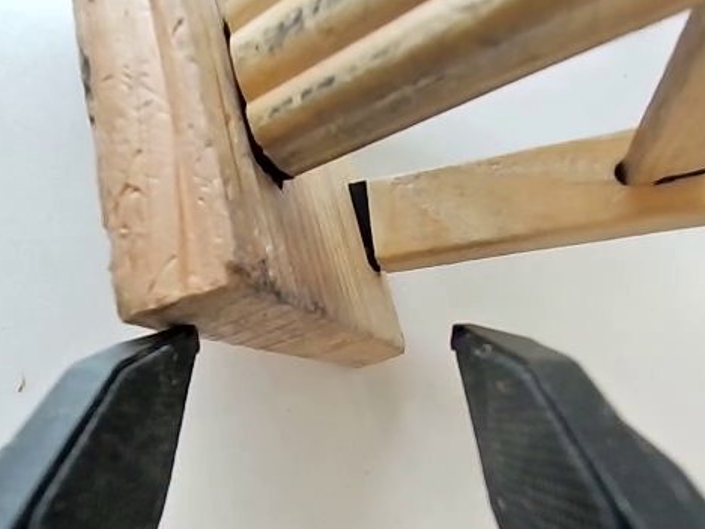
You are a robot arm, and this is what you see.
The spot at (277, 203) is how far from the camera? 9 centimeters
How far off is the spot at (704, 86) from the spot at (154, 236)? 10 centimeters
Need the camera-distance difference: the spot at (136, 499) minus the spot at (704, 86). -2 centimeters
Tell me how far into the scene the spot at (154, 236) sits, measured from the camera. 7 centimeters
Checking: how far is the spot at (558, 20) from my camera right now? 7 centimeters
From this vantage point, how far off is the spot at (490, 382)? 8 centimeters
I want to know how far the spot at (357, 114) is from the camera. 8 centimeters
